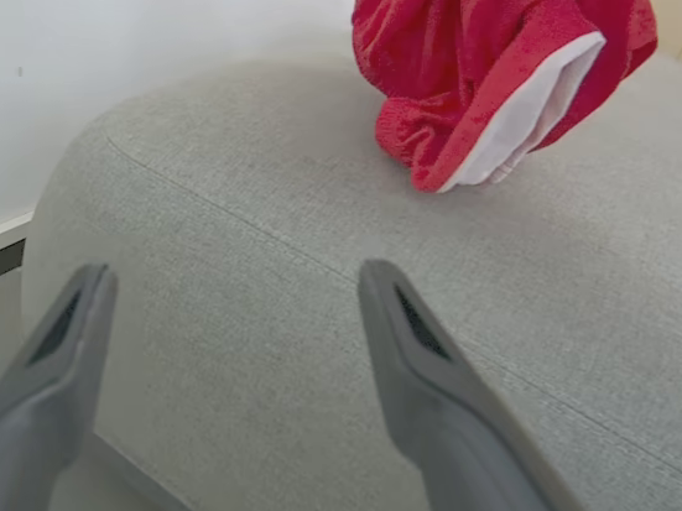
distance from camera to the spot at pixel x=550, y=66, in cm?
Approximately 31.5 cm.

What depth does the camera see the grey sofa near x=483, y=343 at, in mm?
Depth: 335 mm.

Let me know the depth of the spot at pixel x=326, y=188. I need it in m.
0.380 m.

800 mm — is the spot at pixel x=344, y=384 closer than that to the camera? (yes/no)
Yes

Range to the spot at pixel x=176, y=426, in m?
Roughly 0.396 m from the viewpoint.

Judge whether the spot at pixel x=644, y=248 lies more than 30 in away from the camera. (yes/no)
No

